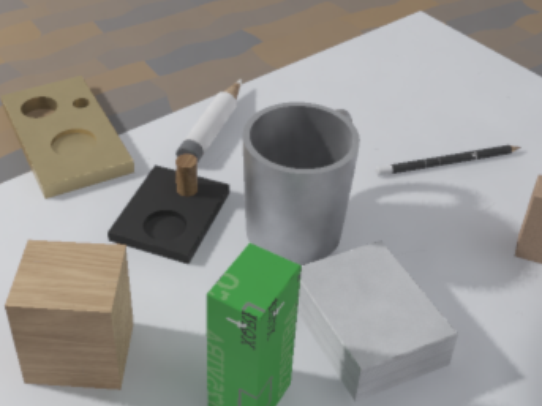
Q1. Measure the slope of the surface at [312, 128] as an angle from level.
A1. 88 deg.

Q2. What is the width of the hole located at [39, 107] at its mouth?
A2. 1 inch.

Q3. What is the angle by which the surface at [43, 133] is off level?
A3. 1 deg.

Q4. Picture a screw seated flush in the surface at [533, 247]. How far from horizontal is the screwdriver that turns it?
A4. 0 deg.

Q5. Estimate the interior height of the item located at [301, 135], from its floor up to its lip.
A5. 3 inches.

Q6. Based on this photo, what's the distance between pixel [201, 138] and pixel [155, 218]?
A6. 3 inches.

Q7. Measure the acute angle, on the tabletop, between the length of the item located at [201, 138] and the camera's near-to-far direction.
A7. 18 deg.

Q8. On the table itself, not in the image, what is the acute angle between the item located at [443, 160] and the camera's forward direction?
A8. 71 deg.

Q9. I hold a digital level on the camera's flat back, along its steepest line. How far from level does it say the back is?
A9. 47 deg.

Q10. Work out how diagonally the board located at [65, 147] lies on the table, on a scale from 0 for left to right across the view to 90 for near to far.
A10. 62 deg.

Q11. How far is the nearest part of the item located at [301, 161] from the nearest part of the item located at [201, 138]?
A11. 2 inches.

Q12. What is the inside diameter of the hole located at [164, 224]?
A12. 1 inch.

